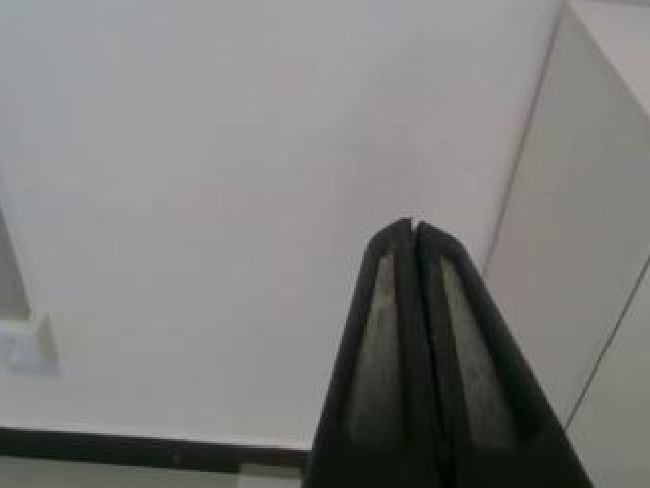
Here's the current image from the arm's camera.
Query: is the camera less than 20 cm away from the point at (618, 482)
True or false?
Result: false
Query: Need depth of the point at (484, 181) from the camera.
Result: 62.1 cm
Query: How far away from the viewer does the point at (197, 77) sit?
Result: 57.5 cm
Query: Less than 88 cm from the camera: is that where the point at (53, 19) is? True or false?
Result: true
